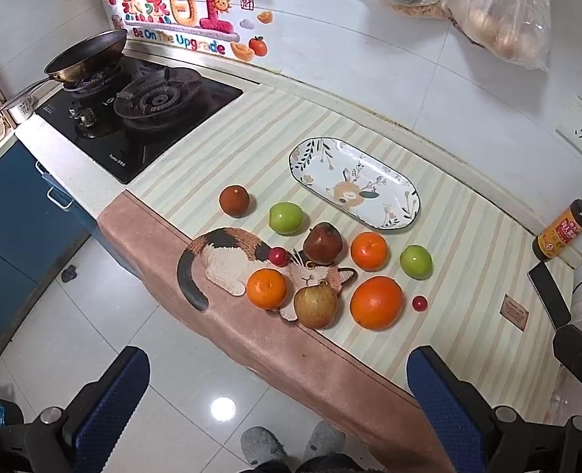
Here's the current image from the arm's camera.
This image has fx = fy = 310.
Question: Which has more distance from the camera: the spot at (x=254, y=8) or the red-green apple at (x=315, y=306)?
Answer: spot at (x=254, y=8)

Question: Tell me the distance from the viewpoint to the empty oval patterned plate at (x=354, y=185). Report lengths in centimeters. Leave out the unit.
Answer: 61.6

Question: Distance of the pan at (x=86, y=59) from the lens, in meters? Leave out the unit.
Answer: 0.688

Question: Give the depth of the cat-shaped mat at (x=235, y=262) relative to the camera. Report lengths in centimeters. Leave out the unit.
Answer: 53.0

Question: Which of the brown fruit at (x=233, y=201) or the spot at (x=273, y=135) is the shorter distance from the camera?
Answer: brown fruit at (x=233, y=201)

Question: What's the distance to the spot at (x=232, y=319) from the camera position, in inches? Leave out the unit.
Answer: 18.8

